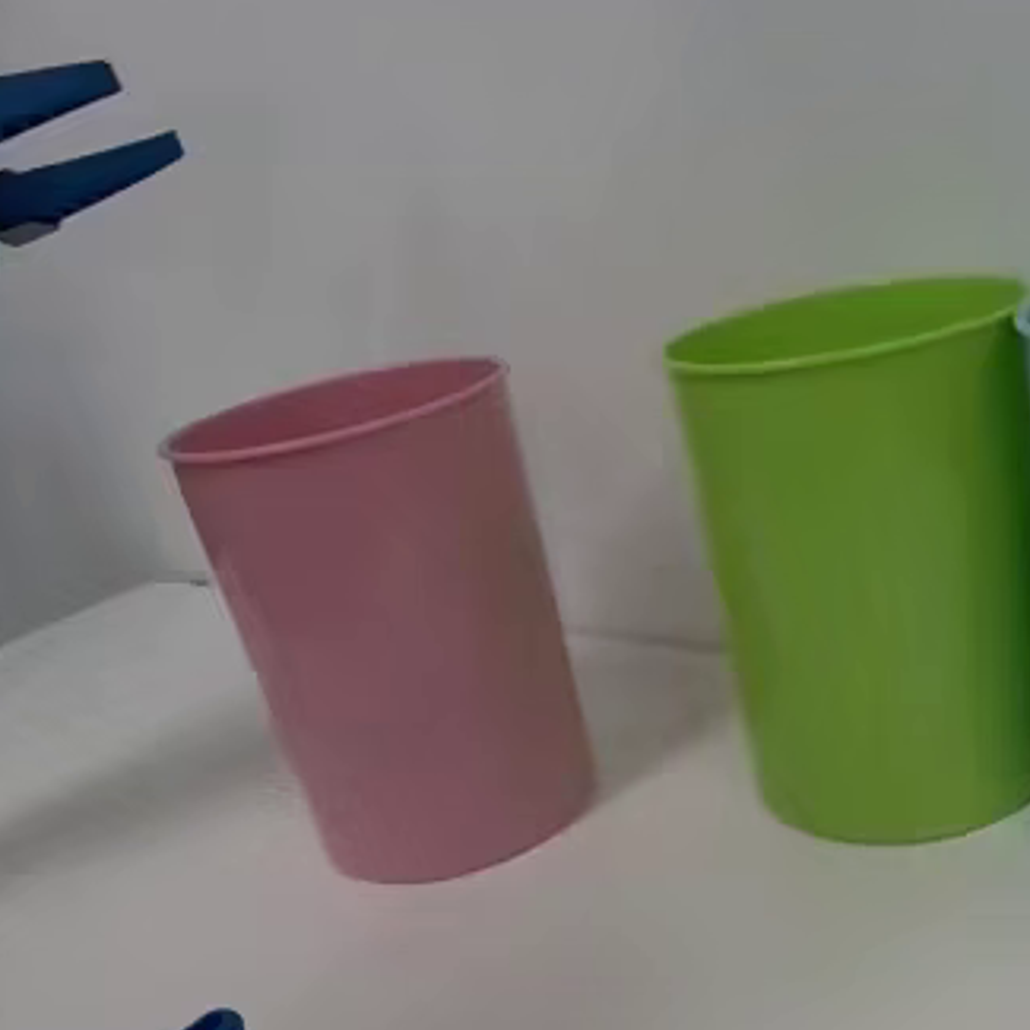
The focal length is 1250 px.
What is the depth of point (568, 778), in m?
0.619
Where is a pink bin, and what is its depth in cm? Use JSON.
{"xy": [394, 591], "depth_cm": 52.8}
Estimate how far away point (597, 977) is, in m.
0.501
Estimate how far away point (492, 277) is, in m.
0.731
